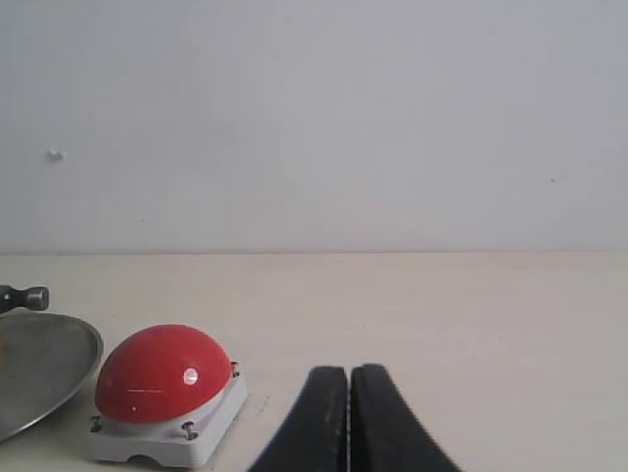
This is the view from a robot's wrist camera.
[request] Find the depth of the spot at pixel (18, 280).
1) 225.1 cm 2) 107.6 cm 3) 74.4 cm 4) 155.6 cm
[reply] 3
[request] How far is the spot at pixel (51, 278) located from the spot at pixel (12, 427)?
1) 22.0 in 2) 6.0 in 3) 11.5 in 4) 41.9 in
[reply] 3
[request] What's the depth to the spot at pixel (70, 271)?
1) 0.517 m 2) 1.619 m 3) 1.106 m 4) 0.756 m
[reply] 4
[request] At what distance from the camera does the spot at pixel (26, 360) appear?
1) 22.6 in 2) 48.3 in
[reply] 1
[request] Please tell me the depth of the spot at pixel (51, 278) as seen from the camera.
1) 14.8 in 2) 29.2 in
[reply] 2
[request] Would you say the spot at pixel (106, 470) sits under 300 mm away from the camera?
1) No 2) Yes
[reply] 1
